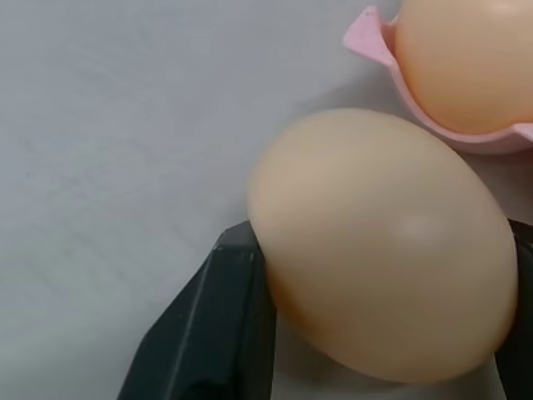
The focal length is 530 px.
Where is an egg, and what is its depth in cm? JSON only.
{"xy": [385, 240], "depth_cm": 7.2}
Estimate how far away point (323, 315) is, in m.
0.077
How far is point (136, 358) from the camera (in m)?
0.066
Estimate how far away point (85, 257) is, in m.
0.100
